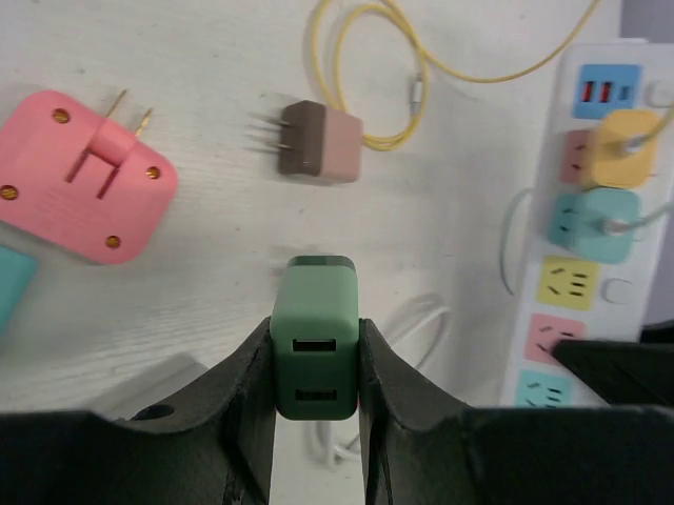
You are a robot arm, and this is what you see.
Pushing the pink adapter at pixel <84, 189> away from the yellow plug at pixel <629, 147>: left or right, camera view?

Left

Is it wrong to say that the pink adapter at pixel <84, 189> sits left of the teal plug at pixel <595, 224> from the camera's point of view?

No

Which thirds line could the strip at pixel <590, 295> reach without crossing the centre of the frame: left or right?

Right

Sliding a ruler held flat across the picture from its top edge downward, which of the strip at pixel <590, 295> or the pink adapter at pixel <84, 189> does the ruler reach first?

The pink adapter

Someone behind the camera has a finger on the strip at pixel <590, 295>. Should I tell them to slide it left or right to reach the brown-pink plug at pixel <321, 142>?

Left

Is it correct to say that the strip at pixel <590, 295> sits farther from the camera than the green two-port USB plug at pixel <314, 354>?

Yes

